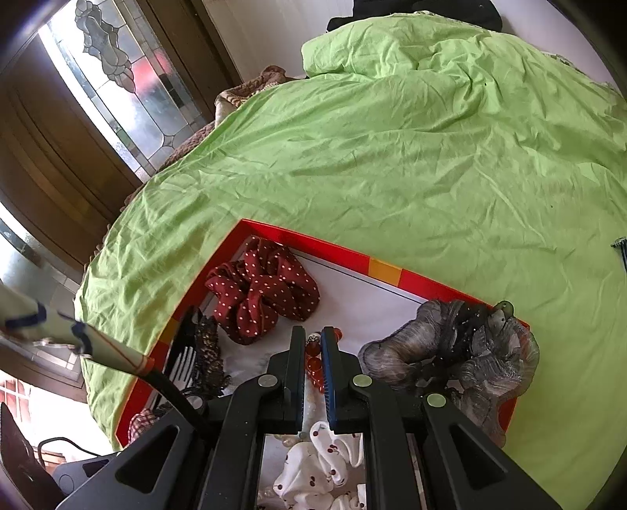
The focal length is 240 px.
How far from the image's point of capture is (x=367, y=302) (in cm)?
17.7

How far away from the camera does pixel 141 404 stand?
16.2 cm

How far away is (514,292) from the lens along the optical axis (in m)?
0.148

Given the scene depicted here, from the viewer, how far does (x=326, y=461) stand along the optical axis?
0.103m

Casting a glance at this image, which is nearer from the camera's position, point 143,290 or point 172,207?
point 143,290

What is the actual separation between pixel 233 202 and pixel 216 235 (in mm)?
45

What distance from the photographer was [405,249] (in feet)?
0.643

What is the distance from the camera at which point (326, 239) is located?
21.9cm

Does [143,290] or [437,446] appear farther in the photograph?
[143,290]

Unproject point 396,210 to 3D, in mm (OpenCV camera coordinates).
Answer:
(84, -58, 216)

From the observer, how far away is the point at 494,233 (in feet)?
0.579

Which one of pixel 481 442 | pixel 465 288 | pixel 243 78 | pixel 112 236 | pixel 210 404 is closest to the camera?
pixel 481 442

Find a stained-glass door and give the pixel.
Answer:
(118,79)

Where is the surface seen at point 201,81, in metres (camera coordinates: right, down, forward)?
(-0.422, -0.738, 0.650)

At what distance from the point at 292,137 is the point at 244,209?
154 millimetres

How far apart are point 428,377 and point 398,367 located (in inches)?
0.74

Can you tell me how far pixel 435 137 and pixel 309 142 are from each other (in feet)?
0.578

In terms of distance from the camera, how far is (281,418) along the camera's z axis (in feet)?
0.218
